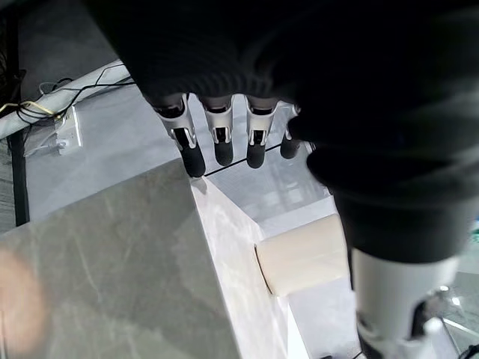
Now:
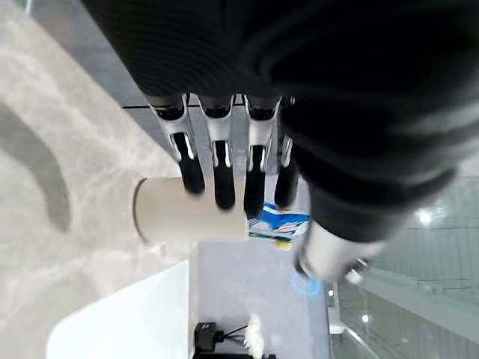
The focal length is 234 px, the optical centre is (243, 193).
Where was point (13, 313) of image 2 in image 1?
out of view
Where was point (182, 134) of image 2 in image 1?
on the gripper
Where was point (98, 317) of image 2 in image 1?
out of view
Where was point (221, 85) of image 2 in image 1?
on the gripper
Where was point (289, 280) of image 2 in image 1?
hidden
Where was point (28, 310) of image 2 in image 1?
out of view
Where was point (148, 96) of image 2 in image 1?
on the gripper
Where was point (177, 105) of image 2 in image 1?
on the gripper
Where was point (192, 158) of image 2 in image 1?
on the gripper
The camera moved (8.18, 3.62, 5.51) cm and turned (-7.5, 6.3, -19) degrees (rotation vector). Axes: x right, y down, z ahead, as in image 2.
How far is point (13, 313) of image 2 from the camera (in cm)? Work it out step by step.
Same point in image 1: out of view, so can't triangulate
Estimated depth ≈ 12.6 cm
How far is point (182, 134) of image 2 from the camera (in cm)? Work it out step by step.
Same point in image 1: it moves with the camera, so can't triangulate
Estimated depth ≈ 12.9 cm
